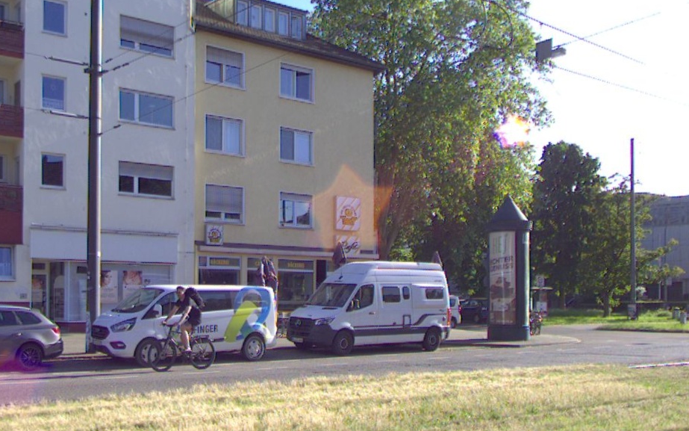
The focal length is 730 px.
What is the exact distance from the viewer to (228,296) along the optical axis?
19482mm

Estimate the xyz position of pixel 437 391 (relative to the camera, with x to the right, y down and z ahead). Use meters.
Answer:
(1.20, 2.22, 9.90)

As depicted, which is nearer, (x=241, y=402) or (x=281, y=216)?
(x=241, y=402)

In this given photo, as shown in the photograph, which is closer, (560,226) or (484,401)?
(484,401)

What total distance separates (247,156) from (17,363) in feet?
58.9

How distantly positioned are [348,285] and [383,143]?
20520 mm

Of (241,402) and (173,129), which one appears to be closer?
(241,402)

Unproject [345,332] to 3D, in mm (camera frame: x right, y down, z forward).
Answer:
(15, 3414, 22364)

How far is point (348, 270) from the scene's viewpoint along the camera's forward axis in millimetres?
23224

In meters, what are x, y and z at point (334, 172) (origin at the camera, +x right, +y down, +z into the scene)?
(-0.56, -1.94, 36.08)

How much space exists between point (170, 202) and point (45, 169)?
5302 millimetres

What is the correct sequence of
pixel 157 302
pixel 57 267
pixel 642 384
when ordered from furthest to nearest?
pixel 57 267 → pixel 157 302 → pixel 642 384

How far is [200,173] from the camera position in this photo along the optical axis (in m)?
30.8

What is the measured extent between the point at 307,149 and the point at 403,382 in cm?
2505

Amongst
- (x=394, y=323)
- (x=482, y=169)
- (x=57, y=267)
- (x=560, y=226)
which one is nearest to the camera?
(x=394, y=323)

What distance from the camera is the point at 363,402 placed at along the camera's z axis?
8478 millimetres

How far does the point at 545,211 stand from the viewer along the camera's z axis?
75117mm

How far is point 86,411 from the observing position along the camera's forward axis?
24.5 ft

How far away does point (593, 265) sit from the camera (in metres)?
59.6

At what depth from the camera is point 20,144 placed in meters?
25.1

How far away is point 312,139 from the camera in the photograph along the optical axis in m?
35.3

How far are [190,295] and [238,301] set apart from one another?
9.17 feet

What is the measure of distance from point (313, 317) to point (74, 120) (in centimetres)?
1204
